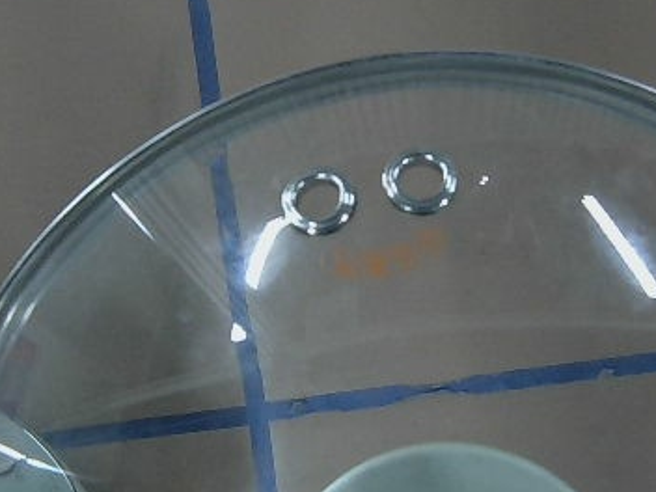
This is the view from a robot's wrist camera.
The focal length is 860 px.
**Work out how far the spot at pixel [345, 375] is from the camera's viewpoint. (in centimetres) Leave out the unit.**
42.8

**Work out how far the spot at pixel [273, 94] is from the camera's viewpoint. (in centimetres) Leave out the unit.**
20.4

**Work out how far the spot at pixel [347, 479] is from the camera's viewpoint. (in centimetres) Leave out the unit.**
16.0

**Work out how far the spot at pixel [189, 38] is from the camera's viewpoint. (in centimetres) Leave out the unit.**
43.6

